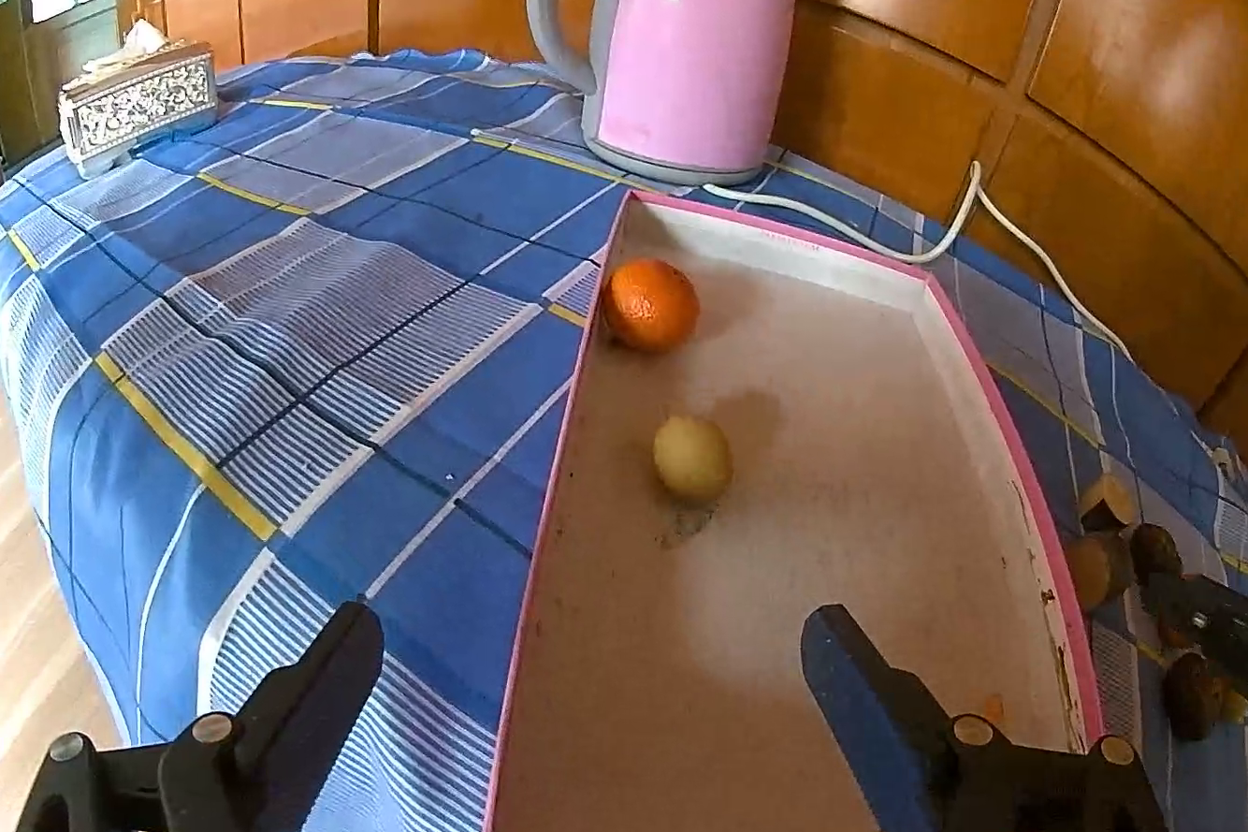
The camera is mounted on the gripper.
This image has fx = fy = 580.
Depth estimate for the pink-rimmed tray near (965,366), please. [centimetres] about 24.1 centimetres
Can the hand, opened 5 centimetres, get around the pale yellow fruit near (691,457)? yep
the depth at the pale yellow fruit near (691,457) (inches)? about 6.9 inches
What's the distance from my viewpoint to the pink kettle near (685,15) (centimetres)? about 28.8 centimetres
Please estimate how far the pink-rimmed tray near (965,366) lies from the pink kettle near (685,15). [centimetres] about 27.0 centimetres
